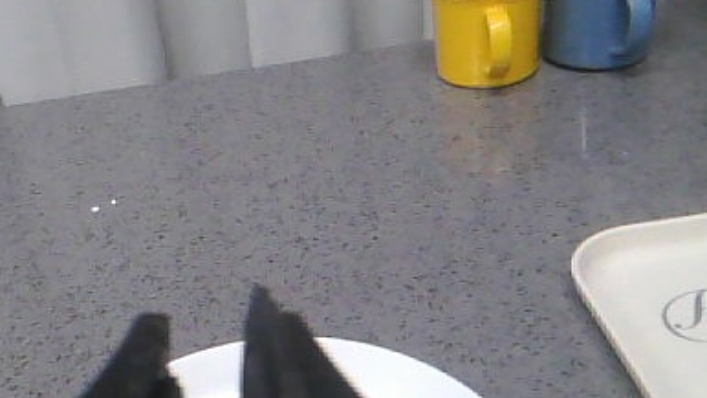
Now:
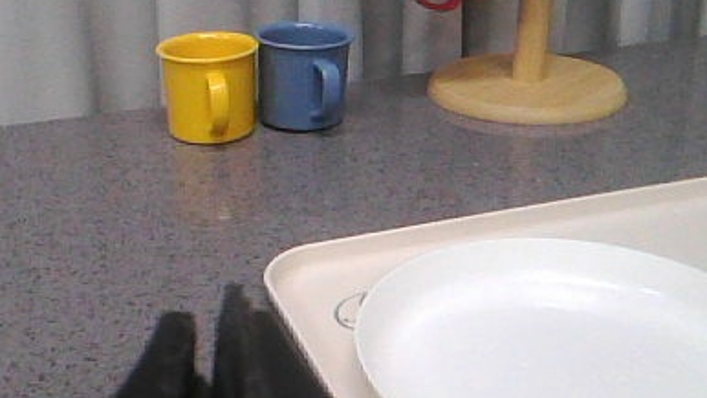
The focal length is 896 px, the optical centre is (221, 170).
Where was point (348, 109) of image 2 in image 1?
[655, 40]
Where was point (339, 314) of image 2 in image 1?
[669, 316]
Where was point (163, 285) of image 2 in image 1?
[445, 265]
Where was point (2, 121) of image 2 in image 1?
[256, 62]
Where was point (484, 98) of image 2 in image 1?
out of view
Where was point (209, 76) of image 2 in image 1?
[488, 12]
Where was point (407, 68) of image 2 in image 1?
out of view
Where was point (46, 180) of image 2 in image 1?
[306, 132]
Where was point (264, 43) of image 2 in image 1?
out of view
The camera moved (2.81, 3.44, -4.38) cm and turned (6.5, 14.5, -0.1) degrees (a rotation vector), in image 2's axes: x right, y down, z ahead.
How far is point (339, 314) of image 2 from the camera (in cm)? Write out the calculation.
Match in image 1: (669, 316)
Lens distortion: small
Without the rotation = (669, 316) rotated by (-6.5, -14.5, 0.1) degrees = (419, 406)
Shift in y = 406 - 314 = 92 px
Pixels from centre = 406 - 170 = 236 px
Depth = (focal length * move down - pixels from centre * move ahead) / shift = (896 * 3.44 - 236 * (-4.38)) / 92 = (3082.24 - (-1033.68)) / 92 = 4115.92 / 92 = 44.7 cm
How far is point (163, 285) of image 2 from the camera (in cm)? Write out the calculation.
Match in image 1: (445, 265)
Lens distortion: small
Without the rotation = (445, 265) rotated by (-6.5, -14.5, 0.1) degrees = (215, 366)
Shift in y = 366 - 285 = 81 px
Pixels from centre = 366 - 170 = 196 px
Depth = (focal length * move down - pixels from centre * move ahead) / shift = (896 * 3.44 - 196 * (-4.38)) / 81 = (3082.24 - (-858.48)) / 81 = 3940.72 / 81 = 48.7 cm
